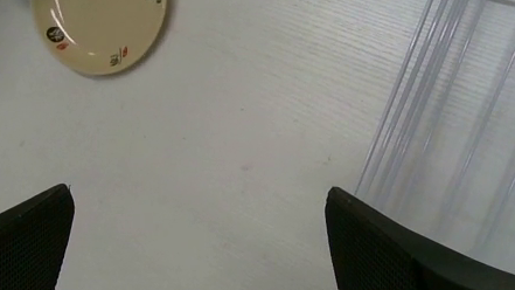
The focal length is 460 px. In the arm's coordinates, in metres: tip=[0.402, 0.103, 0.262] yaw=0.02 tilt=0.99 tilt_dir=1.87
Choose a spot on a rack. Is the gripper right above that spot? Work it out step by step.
Rack: pixel (479, 161)
Where the gripper would land: (330, 179)
Offset right in the picture ≈ 0.108 m
Offset up in the picture ≈ 0.015 m
Picture right, in the arm's axes = (cos(yaw), sin(yaw)) = (cos(0.02), sin(0.02)) = (1.000, 0.020)
Picture up, in the arm's axes = (-sin(yaw), cos(yaw)) = (-0.020, 1.000)
Move = offset right × picture right + offset up × picture up = 0.108 × (1.000, 0.020) + 0.015 × (-0.020, 1.000) = (0.108, 0.017) m
Goal = tip + move = (0.402, 0.103) + (0.108, 0.017) = (0.510, 0.120) m
Length of the move = √(0.108² + 0.017²) = 0.109 m
Lined up (within 0.02 m)? 0.109 ≥ 0.02, so no
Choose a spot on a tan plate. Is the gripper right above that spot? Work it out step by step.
Tan plate: pixel (99, 21)
Where the gripper would land: (330, 179)
Offset right in the picture ≈ -0.230 m
Offset up in the picture ≈ 0.158 m
Picture right, in the arm's axes = (cos(yaw), sin(yaw)) = (cos(0.02), sin(0.02)) = (1.000, 0.020)
Picture up, in the arm's axes = (-sin(yaw), cos(yaw)) = (-0.020, 1.000)
Move = offset right × picture right + offset up × picture up = -0.230 × (1.000, 0.020) + 0.158 × (-0.020, 1.000) = (-0.233, 0.153) m
Goal = tip + move = (0.402, 0.103) + (-0.233, 0.153) = (0.169, 0.256) m
Length of the move = √((-0.233)² + 0.153²) = 0.279 m
Lined up (within 0.02 m)? 0.279 ≥ 0.02, so no
